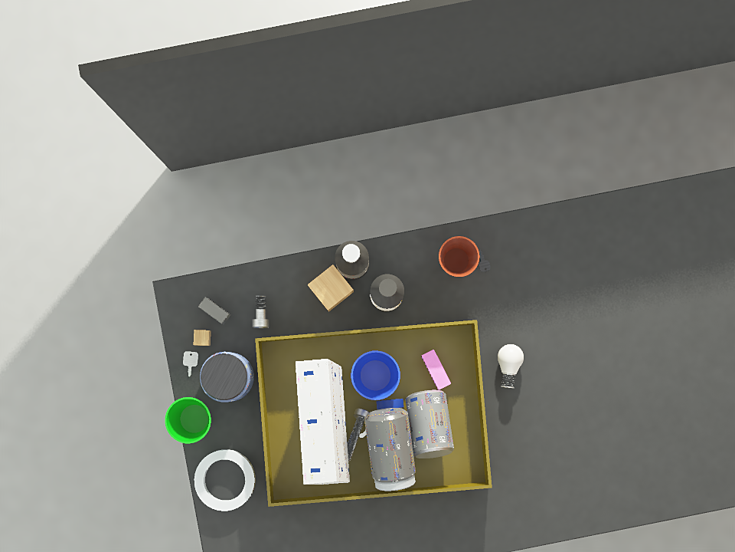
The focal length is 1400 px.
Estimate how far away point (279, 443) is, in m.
2.573
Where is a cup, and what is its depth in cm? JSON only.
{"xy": [375, 375], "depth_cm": 257.8}
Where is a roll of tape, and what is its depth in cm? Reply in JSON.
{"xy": [202, 485], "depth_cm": 254.7}
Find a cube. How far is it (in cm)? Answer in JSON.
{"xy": [201, 337], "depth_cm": 256.3}
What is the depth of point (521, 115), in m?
3.369
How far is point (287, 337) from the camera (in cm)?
251.5
